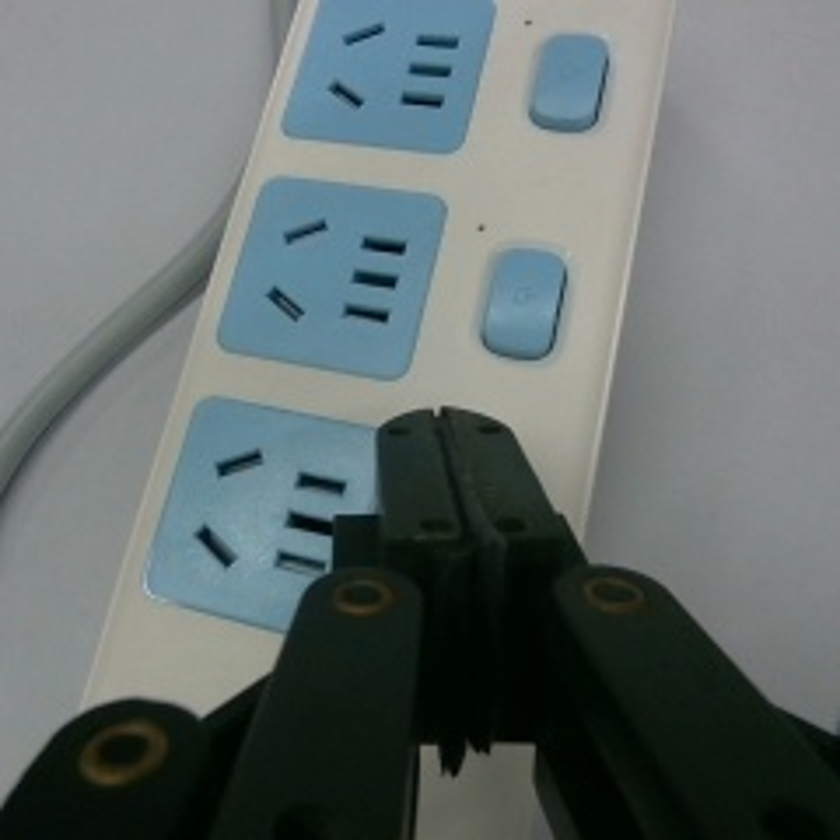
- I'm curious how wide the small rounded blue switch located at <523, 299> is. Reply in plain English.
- Roughly 0.4in.
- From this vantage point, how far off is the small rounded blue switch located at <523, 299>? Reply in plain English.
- Close to 4.8in.
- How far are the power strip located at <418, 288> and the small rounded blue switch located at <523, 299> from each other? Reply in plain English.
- Around 0.7in, point to point.
